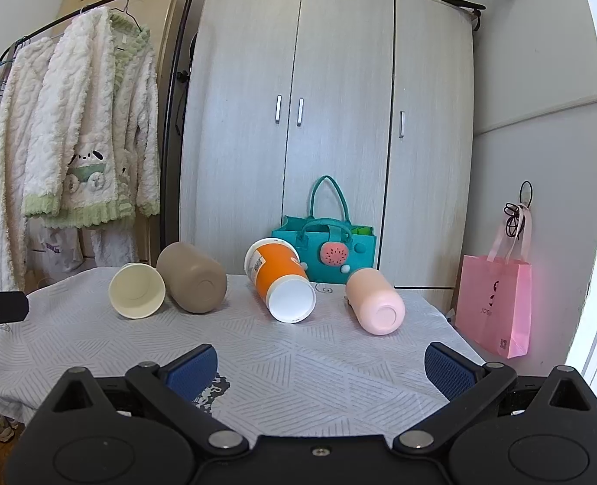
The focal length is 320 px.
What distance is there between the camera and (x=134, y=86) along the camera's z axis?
834 mm

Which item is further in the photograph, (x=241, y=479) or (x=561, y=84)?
(x=561, y=84)

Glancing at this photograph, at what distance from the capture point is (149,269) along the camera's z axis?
0.36 meters

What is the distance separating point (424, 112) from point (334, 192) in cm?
45.3

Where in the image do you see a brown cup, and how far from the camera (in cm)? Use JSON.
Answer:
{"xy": [193, 277], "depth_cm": 37.4}

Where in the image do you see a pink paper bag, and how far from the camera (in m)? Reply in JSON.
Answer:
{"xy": [496, 309], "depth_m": 0.780}

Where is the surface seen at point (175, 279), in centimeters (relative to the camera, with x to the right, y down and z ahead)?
(-15.3, 4.4, 38.0)

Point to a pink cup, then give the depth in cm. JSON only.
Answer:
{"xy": [374, 301], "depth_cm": 36.2}

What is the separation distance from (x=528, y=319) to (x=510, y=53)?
0.89m

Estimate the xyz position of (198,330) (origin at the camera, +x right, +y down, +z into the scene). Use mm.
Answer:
(-115, 98, 348)

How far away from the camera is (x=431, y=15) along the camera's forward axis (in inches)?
37.84

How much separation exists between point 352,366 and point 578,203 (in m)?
0.70

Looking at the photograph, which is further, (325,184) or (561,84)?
(325,184)

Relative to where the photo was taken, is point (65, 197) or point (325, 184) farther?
point (325, 184)

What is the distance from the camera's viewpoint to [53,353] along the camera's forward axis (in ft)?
0.82

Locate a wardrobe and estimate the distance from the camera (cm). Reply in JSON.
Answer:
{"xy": [329, 123], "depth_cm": 102.7}

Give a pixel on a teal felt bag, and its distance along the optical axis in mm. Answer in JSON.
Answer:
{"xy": [325, 249], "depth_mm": 873}

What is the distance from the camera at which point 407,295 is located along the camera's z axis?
52.5 cm

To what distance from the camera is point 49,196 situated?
0.57 m

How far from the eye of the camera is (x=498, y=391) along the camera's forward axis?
63 mm

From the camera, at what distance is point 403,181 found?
1.08 metres

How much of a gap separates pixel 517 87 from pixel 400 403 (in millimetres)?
1071
